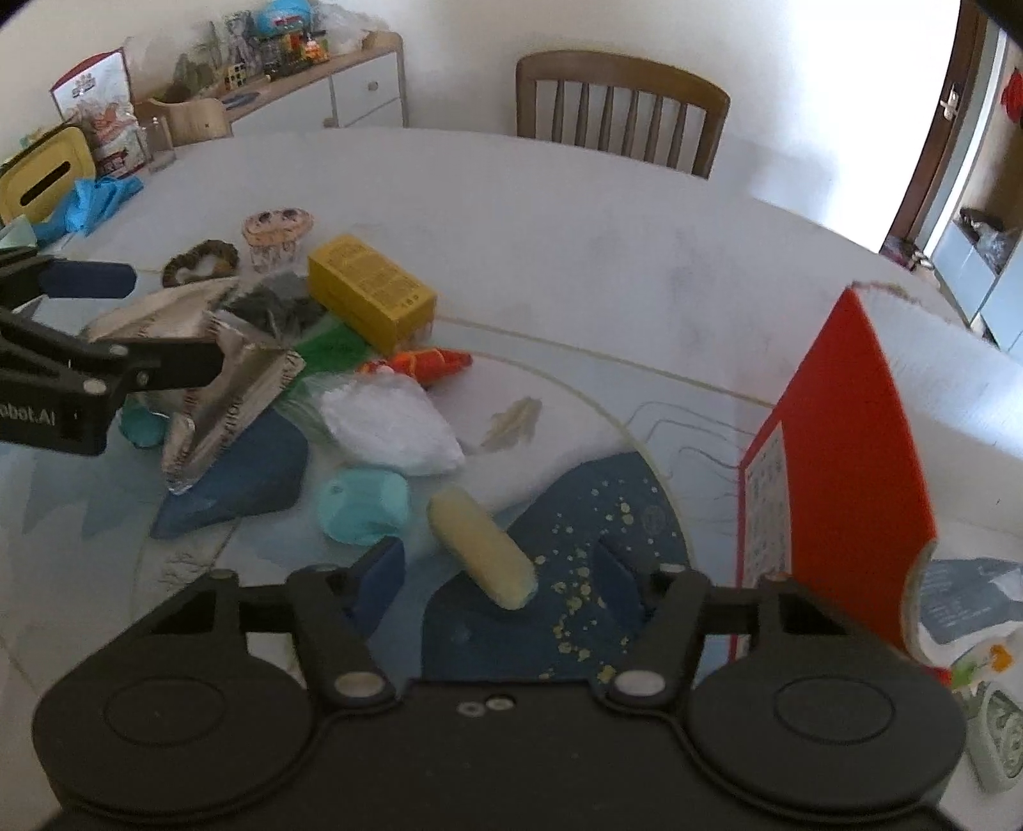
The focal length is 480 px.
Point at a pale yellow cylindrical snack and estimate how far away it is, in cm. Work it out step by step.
Pixel: (482, 552)
Opposite edges: (461, 565), (502, 529)
Apparent size = sqrt((502 - 461)^2 + (565 - 529)^2) = 55 px
Physical size: about 1.9 cm
Depth = focal length * physical size / apparent size = 480 * 1.9 / 55 = 16.6 cm
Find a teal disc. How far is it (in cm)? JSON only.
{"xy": [364, 504], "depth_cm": 17.0}
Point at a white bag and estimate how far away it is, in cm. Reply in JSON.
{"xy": [389, 419], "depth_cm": 19.0}
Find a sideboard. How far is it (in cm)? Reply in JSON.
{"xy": [319, 83], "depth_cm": 67.5}
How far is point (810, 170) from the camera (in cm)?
81.2
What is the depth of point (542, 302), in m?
0.271
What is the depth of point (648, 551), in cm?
18.3
